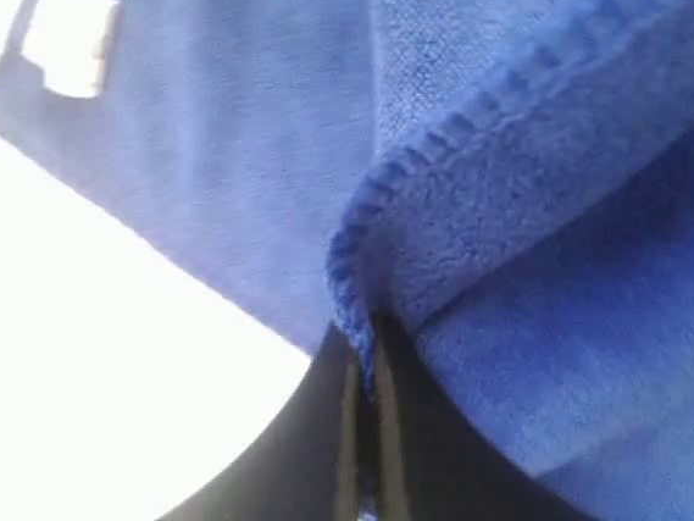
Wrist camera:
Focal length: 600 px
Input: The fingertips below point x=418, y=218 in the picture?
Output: Yes.
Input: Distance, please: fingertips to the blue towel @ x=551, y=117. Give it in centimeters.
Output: It measures 5.9 centimeters.
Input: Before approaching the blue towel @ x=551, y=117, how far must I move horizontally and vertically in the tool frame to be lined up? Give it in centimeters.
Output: The gripper should go 3.4 centimeters right and 4.7 centimeters up.
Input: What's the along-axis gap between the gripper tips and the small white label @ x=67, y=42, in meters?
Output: Close to 0.060 meters.
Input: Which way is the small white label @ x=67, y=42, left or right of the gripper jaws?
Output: From what I can see, left.
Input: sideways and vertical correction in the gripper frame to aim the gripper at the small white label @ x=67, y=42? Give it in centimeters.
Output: It's 7.6 centimeters left and 5.5 centimeters up.
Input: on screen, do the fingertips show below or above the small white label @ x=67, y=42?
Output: In the photo, the fingertips are below the small white label @ x=67, y=42.
